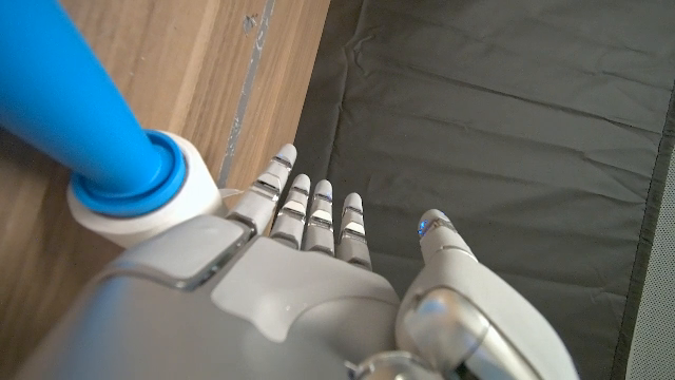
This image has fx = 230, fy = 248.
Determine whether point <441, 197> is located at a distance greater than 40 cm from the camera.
yes
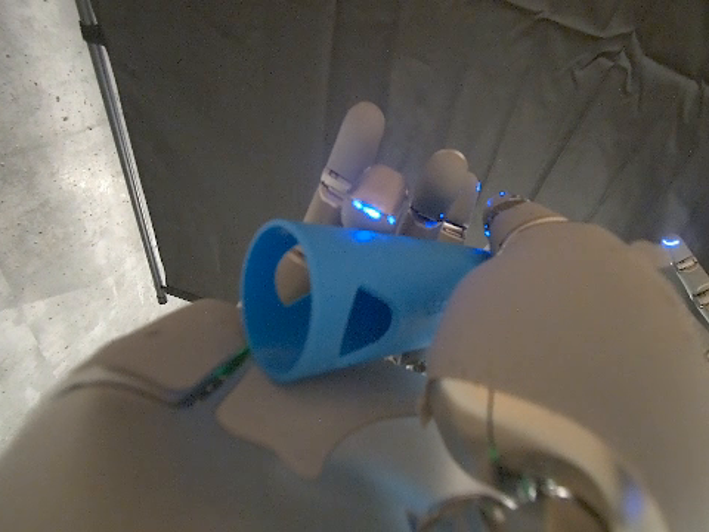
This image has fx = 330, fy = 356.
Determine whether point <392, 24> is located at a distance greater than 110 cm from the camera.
no
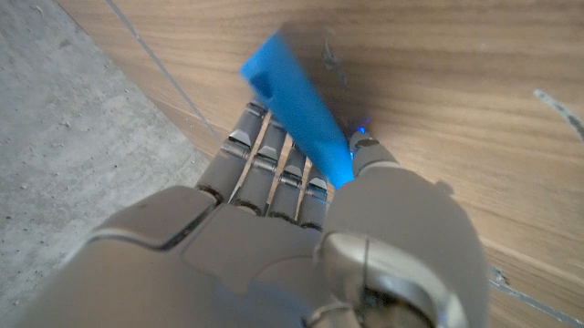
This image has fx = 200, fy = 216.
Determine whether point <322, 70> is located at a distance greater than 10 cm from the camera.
yes
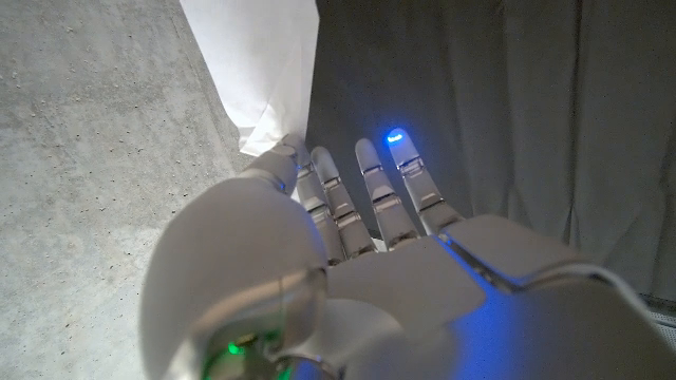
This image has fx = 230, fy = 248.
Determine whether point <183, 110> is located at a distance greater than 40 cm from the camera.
yes
